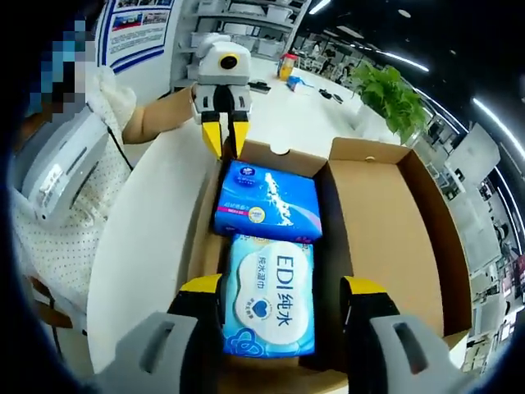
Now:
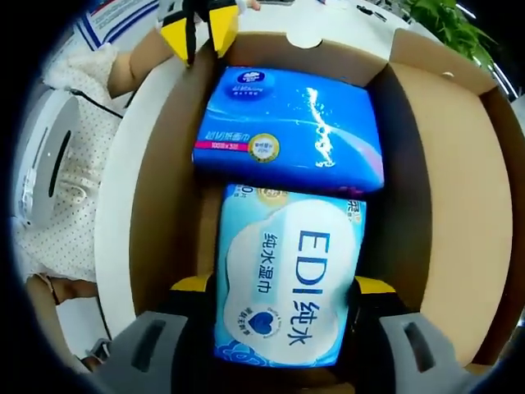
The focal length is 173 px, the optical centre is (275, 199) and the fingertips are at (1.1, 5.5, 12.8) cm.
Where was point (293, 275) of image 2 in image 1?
[275, 278]
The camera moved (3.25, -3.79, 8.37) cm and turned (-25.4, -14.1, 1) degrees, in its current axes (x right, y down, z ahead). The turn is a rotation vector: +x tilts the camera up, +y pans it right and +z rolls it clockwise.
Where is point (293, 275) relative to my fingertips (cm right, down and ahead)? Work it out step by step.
In image 1: (275, 278)
Lens distortion: small
Corrected for the turn = (275, 278) rotated by (25.4, 14.1, -1) degrees = (318, 197)
Parallax in y = 197 - 275 = -78 px
Pixels from centre = 197 - 199 = -2 px
Depth = (focal length * move down - pixels from centre * move ahead) / parallax = (173 * (-3.79) - (-2) * 8.37) / (-78) = (-655.67 - (-16.74)) / (-78) = -638.93 / (-78) = 8.2 cm
Right of the camera ≈ 0.9 cm
Down from the camera ≈ 3.8 cm
From the fingertips = (right, down, depth) - fingertips = (0.9, 3.8, 8.2) - (1.1, 5.5, 12.8) = (-0.2, -1.7, -4.6) cm
Between the fingers? maybe
